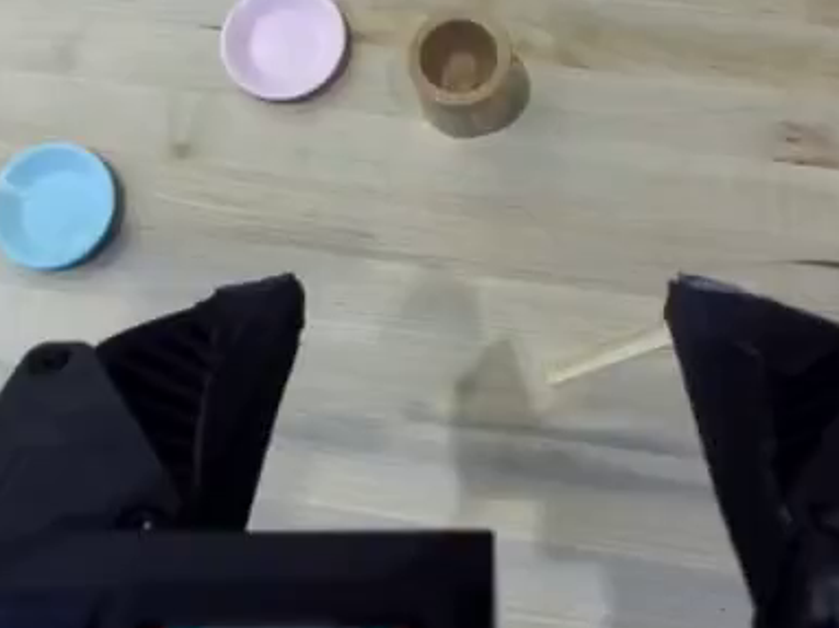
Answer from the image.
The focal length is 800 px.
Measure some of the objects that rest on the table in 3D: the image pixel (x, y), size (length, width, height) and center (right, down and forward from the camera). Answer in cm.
wooden cup: [465, 71], [6.4, 6.0, 5.7], [2.9, -13.6, 45.8] cm

